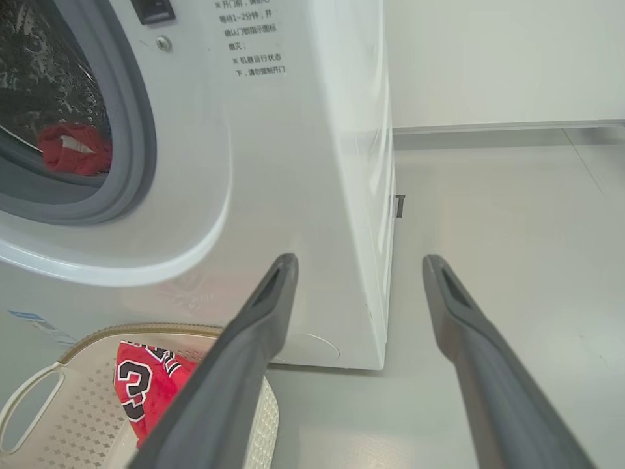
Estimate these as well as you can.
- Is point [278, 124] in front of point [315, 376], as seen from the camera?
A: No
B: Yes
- B
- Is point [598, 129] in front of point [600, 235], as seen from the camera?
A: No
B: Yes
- A
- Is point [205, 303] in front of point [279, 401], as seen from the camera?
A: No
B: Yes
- B
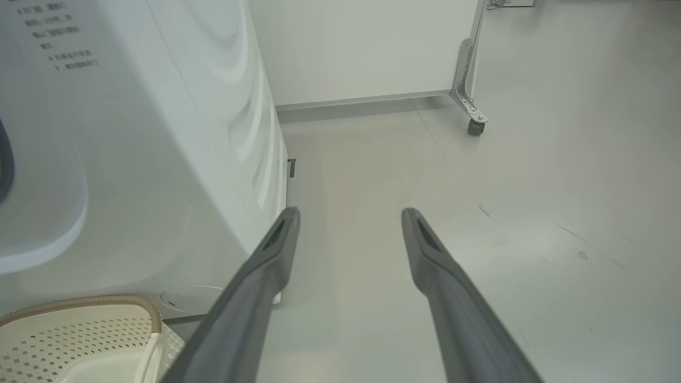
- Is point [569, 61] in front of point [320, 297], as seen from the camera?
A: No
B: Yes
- A
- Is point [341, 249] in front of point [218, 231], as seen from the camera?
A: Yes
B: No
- B
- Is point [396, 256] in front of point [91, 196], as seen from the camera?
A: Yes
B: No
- B
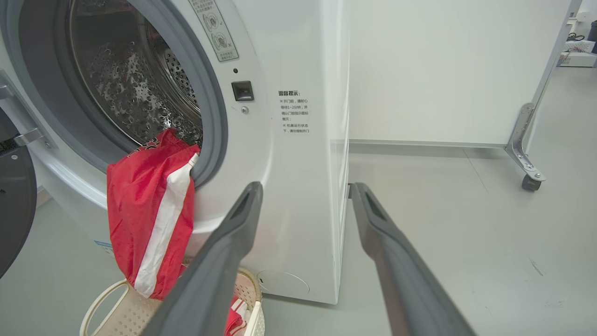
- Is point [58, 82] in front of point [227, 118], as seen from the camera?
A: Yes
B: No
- B
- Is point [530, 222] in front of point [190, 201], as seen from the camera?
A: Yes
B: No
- B
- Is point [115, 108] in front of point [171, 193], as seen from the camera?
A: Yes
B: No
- B
